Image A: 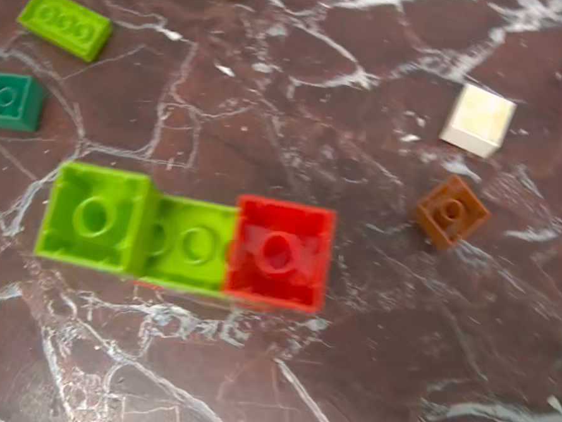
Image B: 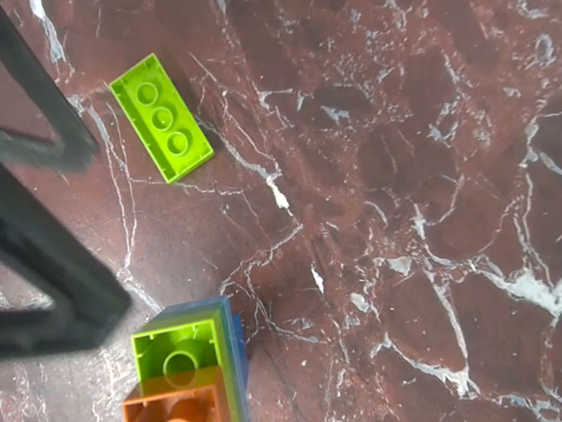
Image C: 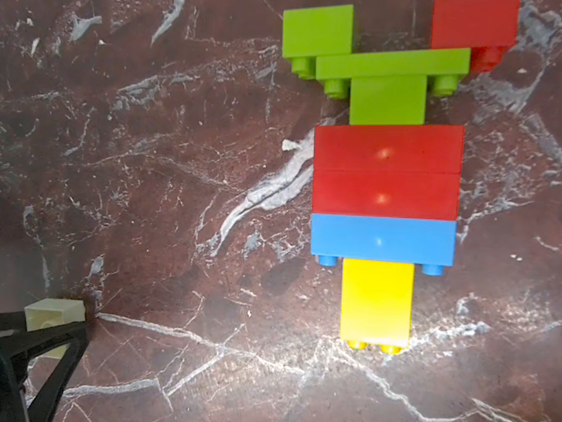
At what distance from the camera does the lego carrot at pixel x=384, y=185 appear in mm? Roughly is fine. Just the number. 193
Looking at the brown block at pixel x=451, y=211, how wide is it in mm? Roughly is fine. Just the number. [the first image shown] 38
